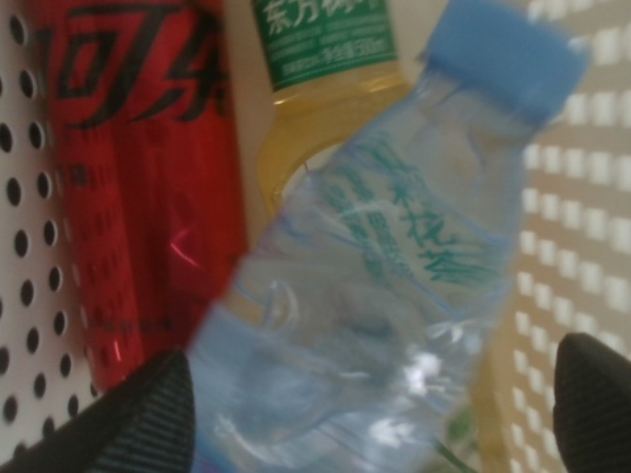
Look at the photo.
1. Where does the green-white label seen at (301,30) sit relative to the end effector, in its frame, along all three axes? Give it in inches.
0.9in to the left, 2.6in up and 4.0in forward.
